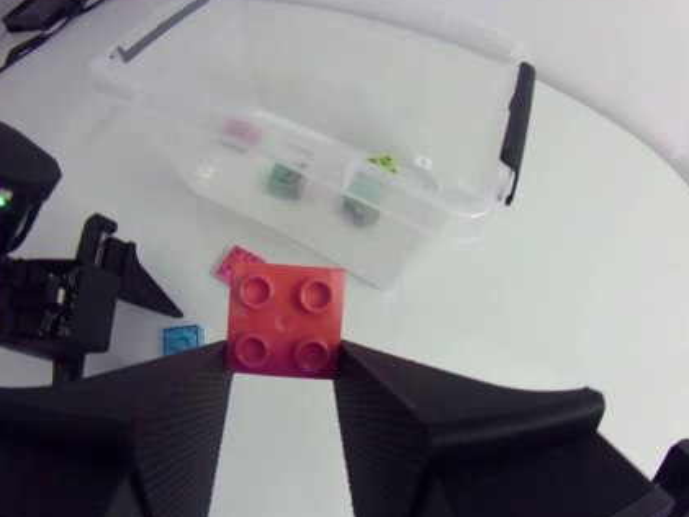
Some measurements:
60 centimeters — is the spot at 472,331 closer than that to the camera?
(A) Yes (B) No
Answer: (A)
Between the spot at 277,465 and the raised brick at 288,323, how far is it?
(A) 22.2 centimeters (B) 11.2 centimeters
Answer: (A)
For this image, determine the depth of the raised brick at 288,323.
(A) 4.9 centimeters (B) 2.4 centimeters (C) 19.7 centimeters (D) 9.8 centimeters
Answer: (D)
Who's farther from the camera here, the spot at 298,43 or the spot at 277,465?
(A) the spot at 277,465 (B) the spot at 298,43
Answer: (B)
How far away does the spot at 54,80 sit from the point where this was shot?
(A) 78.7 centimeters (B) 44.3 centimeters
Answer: (B)
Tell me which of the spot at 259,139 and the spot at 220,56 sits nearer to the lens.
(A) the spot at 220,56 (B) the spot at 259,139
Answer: (B)
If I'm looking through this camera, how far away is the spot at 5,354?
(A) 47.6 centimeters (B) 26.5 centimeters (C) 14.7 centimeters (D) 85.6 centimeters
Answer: (B)
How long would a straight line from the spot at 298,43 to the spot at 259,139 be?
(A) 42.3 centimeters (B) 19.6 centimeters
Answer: (B)
